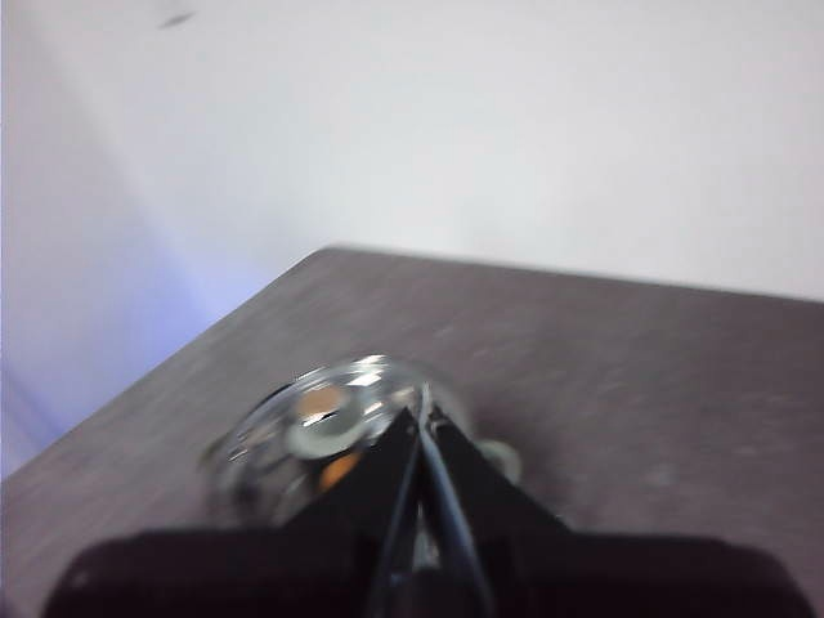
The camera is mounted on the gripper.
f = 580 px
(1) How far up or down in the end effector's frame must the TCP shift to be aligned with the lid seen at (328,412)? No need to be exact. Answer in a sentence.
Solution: The up/down move of the end effector in its own frame that lines it up with the lid seen at (328,412) is 176 millimeters down.
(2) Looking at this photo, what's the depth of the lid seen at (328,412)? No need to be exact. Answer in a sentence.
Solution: The range from the camera to the lid seen at (328,412) is 467 millimeters.
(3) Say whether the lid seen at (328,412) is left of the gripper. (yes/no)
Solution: yes
